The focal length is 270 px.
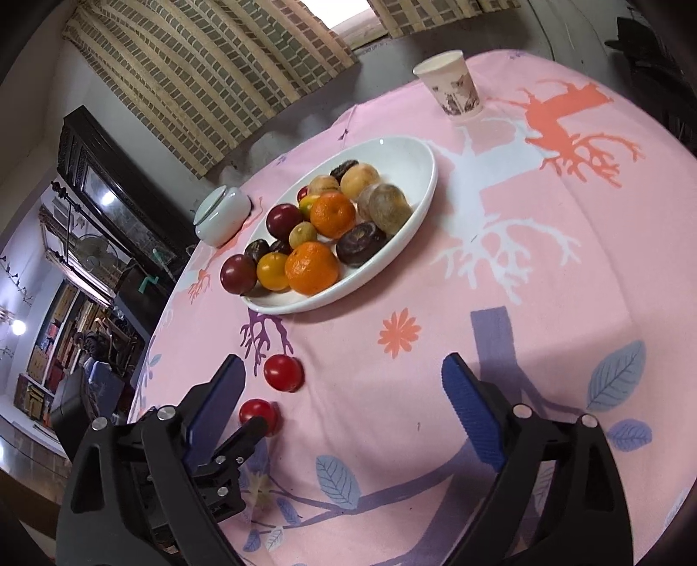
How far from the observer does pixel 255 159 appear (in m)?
1.10

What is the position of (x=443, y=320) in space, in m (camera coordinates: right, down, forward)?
(0.062, 0.023, 0.161)

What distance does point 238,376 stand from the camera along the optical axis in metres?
0.10

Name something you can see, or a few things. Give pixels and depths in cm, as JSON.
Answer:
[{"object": "paper cup", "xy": [453, 85], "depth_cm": 23.2}, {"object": "white lidded box", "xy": [221, 213], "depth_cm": 47.7}, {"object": "white plate", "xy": [418, 174], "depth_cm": 24.3}]

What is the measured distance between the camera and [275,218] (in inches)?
10.38

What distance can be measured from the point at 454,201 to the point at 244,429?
0.24 meters

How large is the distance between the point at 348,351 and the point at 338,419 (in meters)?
0.05

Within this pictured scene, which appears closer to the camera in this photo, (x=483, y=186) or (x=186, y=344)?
(x=483, y=186)

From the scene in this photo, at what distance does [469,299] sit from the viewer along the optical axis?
6.17 inches

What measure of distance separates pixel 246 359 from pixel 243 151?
44.05 inches

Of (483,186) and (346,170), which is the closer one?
(483,186)

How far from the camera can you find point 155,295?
5.290ft

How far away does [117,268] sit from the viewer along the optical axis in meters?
1.62

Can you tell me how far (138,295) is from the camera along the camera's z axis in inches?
59.84

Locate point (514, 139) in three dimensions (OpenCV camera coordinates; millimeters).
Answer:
(166, -143, 196)

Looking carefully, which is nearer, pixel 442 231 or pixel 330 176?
pixel 442 231

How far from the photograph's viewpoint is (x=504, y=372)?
120 mm
